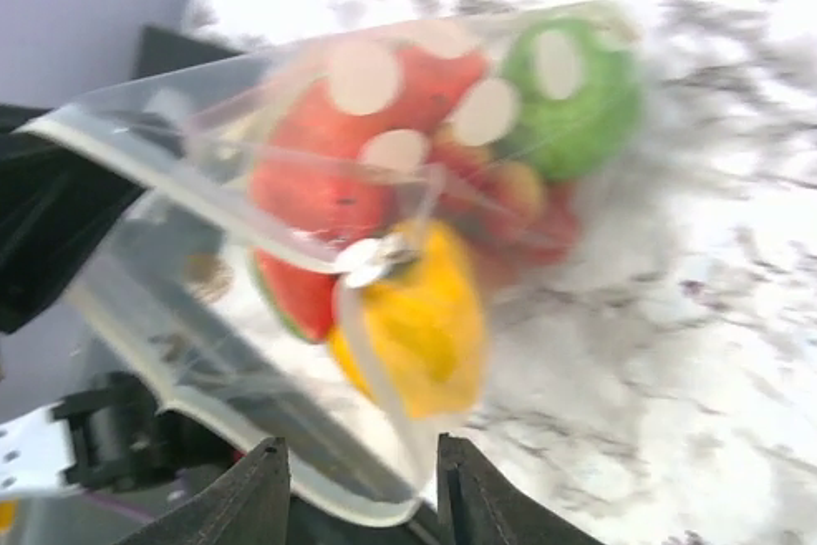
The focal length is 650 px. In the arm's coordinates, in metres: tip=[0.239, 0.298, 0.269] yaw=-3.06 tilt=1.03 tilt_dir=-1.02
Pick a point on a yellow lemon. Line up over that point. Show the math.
Yellow lemon: at (425, 318)
Where the gripper would land: (668, 398)
Error right in the image ≈ -0.053 m
Error up in the image ≈ 0.039 m
Image right, in the arm's axes = (cos(yaw), sin(yaw)) = (cos(-3.06), sin(-3.06)) = (-0.997, -0.082)
Image up, in the arm's axes = (-sin(yaw), cos(yaw)) = (0.082, -0.997)
Move = error right × image right + error up × image up = -0.053 × (-0.997, -0.082) + 0.039 × (0.082, -0.997) = (0.056, -0.035) m
New position = tip + move = (0.239, 0.298) + (0.056, -0.035) = (0.295, 0.263) m
Length of the move = √(0.056² + (-0.035)²) = 0.066 m
Lined up before moving (within 0.02 m)? 0.066 ≥ 0.02, so no
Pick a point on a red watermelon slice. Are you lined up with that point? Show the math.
Red watermelon slice: at (299, 294)
Where the gripper would land: (668, 398)
Error right in the image ≈ -0.091 m
Error up in the image ≈ 0.050 m
Image right, in the arm's axes = (cos(yaw), sin(yaw)) = (cos(-3.06), sin(-3.06)) = (-0.997, -0.082)
Image up, in the arm's axes = (-sin(yaw), cos(yaw)) = (0.082, -0.997)
Move = error right × image right + error up × image up = -0.091 × (-0.997, -0.082) + 0.050 × (0.082, -0.997) = (0.095, -0.042) m
New position = tip + move = (0.239, 0.298) + (0.095, -0.042) = (0.334, 0.256) m
Length of the move = √(0.095² + (-0.042)²) = 0.104 m
Lined up (within 0.02 m)? 0.104 ≥ 0.02, so no
